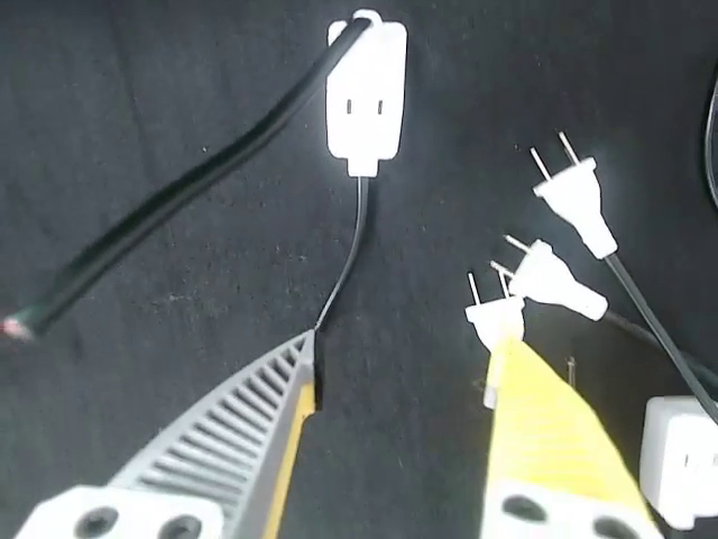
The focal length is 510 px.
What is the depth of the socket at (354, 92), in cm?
19.0
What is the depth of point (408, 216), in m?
0.214
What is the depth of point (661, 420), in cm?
21.5
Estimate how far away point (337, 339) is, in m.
0.227
